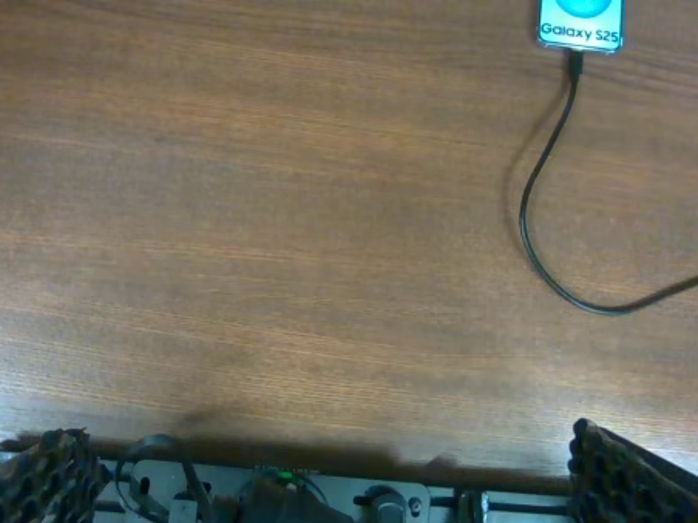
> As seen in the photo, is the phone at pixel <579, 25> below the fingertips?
No
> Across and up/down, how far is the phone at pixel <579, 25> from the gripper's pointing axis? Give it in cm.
Right: 19.4 centimeters, then up: 8.0 centimeters
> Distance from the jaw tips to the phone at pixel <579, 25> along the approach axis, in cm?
38.1 centimeters
